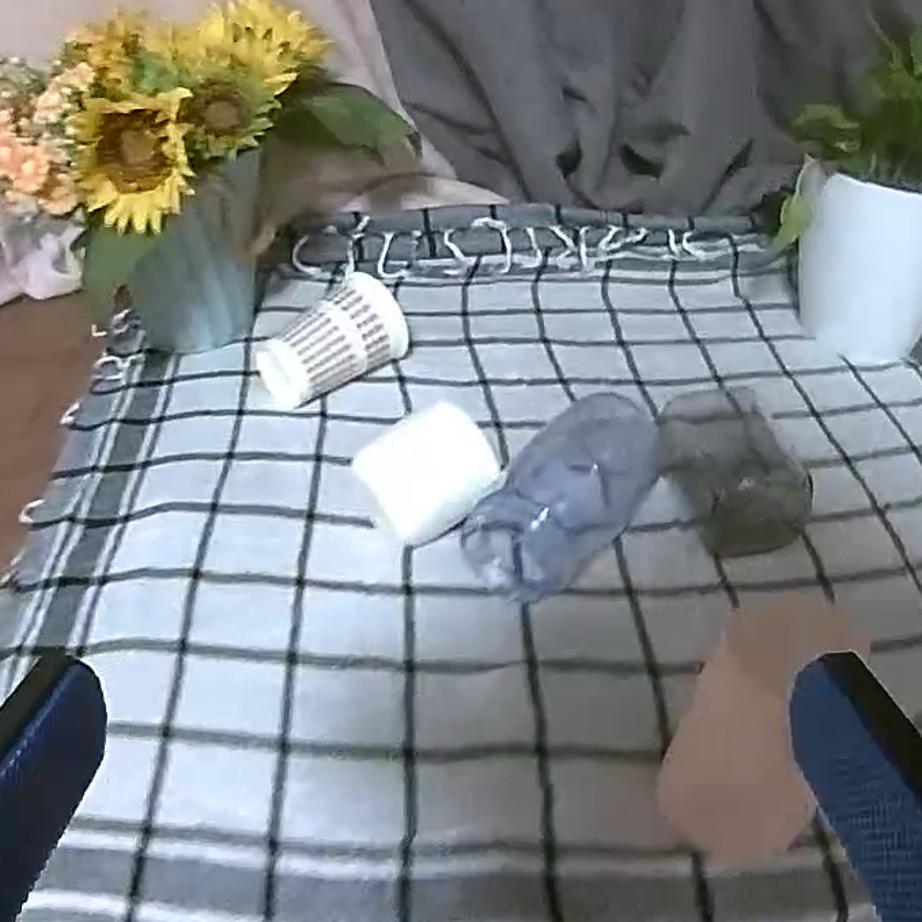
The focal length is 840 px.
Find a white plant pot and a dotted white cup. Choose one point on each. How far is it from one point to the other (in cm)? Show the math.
White plant pot: pixel (873, 276), depth ≈ 57.0 cm
Dotted white cup: pixel (336, 337), depth ≈ 57.4 cm
Difference across the image ≈ 40.3 cm
Depth difference = 57.4 − 57.0 = 0.4 cm
Total distance = √(difference across the image² + depth difference²) = √(40.3² + 0.4²) = 40.3 cm
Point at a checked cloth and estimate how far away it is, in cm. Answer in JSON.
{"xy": [322, 589], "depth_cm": 44.5}
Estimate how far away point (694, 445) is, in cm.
53.2
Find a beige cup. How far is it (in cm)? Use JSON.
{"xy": [744, 745], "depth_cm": 27.0}
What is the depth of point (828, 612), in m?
0.284
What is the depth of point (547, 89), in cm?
67.4
